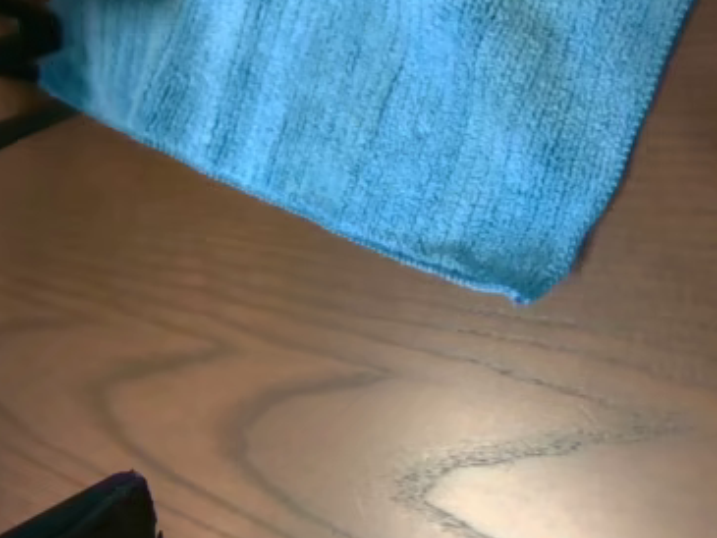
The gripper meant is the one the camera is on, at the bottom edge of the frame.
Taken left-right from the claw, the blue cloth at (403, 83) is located 2.0 cm left.
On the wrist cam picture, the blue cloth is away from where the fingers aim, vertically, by 4.1 cm up.
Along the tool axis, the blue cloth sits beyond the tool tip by 19.1 cm.
